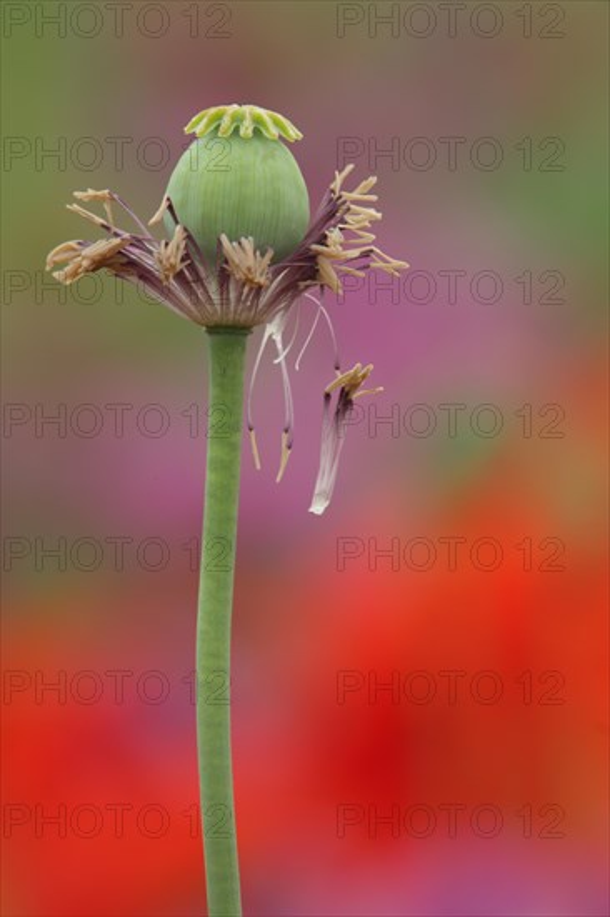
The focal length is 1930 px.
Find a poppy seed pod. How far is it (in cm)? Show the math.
Pixel: (240, 182)
Edges: (215, 107), (274, 260)
Size in the image = √((274 - 215)² + (260 - 107)²) = 164 px
Physical size ≈ 2.9 cm
Distance from the camera = focal length × physical size / size in the image = 1930 × 2.9 / 164 = 34.1 cm
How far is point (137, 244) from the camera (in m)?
0.350
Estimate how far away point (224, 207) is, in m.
0.339
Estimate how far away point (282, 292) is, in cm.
35.0
